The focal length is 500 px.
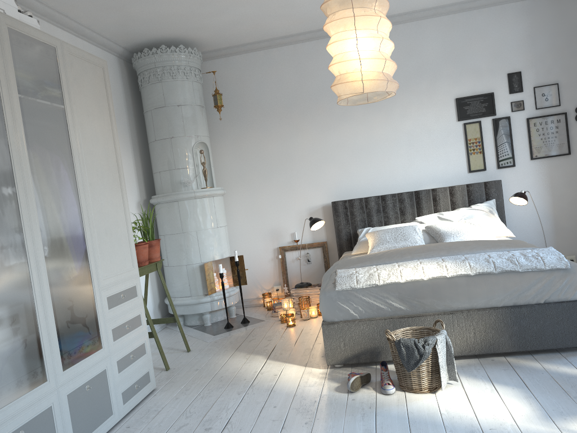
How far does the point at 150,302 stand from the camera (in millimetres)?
4990

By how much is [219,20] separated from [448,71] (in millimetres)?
2324

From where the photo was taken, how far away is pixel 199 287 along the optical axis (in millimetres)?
4886

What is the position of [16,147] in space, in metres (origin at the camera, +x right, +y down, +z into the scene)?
(-1.25, -0.36, 2.30)

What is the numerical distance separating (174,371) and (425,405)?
1.89 metres

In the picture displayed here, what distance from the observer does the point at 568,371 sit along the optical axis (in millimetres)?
2741

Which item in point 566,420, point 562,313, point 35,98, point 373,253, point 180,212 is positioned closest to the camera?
point 566,420

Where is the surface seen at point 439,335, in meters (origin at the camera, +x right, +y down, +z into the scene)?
(0.82, 0.60, 2.71)

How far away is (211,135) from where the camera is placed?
5.52 m

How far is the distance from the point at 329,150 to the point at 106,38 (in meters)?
2.41

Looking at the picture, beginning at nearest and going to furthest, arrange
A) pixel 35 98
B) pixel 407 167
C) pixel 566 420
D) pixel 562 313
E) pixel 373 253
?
pixel 566 420 → pixel 562 313 → pixel 35 98 → pixel 373 253 → pixel 407 167

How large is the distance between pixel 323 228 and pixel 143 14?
2681 mm

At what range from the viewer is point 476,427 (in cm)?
228

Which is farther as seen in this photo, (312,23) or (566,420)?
(312,23)

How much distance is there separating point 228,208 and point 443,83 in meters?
2.61

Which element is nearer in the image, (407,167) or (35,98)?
(35,98)

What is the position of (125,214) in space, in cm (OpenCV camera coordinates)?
(-105, -7, 322)

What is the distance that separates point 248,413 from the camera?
9.04ft

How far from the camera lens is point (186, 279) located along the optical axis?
16.0 ft

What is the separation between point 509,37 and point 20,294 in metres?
4.82

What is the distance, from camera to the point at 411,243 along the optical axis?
14.4 feet

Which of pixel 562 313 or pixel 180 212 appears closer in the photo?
pixel 562 313

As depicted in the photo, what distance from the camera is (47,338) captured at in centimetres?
235
